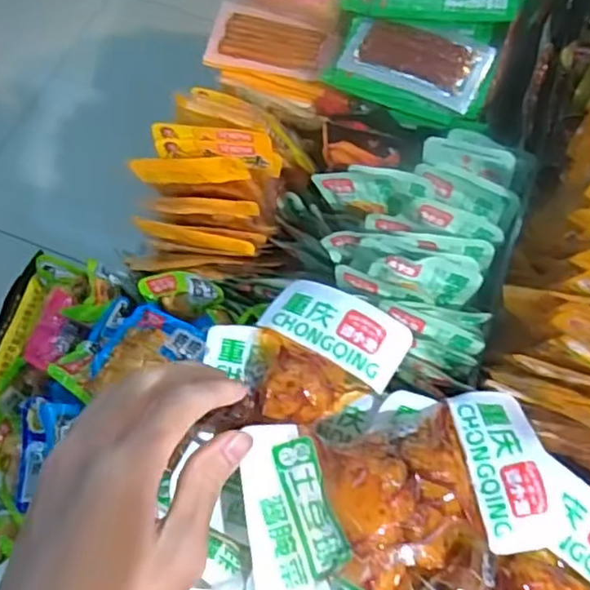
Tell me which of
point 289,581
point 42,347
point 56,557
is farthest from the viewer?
point 42,347

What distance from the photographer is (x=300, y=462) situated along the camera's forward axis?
1.132 feet

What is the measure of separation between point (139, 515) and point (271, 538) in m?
0.087

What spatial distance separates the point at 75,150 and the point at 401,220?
4.850 feet

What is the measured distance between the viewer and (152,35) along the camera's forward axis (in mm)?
1845

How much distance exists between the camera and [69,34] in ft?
5.481

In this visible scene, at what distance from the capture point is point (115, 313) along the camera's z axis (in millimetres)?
469

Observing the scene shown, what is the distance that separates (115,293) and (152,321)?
0.087m

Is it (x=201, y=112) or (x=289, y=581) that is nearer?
(x=289, y=581)

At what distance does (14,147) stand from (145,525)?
5.278ft

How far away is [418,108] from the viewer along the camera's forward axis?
51.0 cm

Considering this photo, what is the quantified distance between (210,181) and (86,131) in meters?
1.417

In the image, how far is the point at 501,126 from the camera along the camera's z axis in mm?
535

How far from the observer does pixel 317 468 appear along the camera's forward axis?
34.5 centimetres

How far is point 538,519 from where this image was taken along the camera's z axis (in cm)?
32.7

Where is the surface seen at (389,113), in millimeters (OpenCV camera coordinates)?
(78, -151, 522)

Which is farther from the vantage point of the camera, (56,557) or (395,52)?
(395,52)

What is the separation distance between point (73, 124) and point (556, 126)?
59.18 inches

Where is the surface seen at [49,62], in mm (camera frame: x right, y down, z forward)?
(-647, -613, 1661)

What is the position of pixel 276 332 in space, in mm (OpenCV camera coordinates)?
(-11, 22, 383)

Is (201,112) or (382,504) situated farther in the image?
(201,112)

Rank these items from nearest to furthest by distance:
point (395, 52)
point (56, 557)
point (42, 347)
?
point (56, 557) < point (42, 347) < point (395, 52)

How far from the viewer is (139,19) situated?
180.0 cm
